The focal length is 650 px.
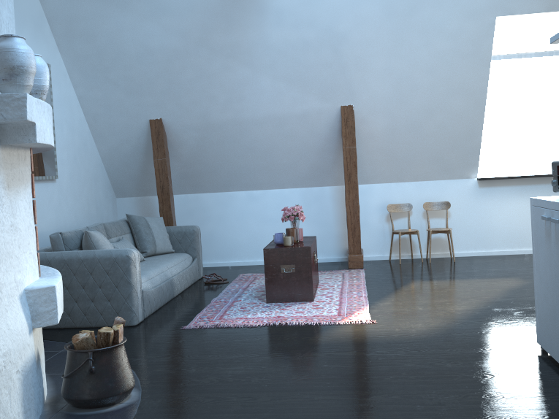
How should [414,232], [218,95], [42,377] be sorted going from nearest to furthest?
[42,377] → [218,95] → [414,232]

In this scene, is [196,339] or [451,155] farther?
[451,155]

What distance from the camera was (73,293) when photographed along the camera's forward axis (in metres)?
5.19

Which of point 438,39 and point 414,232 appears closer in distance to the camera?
point 438,39

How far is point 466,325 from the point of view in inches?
183

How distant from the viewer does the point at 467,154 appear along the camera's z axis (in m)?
7.66

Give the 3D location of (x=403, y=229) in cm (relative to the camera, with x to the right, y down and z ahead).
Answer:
(151, 24, 789)

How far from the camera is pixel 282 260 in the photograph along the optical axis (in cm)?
577

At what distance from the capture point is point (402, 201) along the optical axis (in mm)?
8029

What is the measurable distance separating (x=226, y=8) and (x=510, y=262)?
13.7 feet

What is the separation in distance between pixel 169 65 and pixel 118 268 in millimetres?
2752

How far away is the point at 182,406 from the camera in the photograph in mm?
3321

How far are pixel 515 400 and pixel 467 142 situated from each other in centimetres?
482

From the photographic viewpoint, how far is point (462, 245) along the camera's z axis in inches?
314

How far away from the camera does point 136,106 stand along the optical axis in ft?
24.2

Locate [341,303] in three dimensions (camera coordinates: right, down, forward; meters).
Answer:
(0.53, 0.81, 5.61)

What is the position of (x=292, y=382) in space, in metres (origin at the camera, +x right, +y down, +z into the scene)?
(0.07, 0.95, 3.60)

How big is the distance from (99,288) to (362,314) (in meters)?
2.10

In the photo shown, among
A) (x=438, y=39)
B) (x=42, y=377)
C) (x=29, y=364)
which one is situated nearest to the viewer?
(x=29, y=364)

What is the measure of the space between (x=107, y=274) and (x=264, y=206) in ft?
10.9

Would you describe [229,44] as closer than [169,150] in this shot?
Yes

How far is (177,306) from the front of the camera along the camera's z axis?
5.91 meters

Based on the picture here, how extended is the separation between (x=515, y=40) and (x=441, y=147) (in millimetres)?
1628
